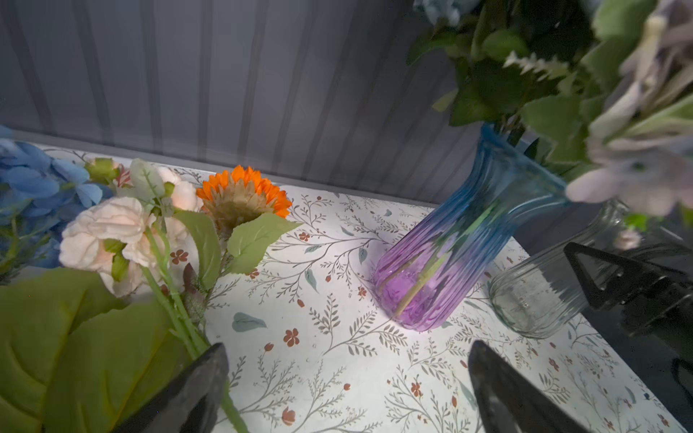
Question: Is the ribbed purple-and-blue vase at (449, 254) less than 31 cm from where the fingers end?
Options: Yes | No
Answer: Yes

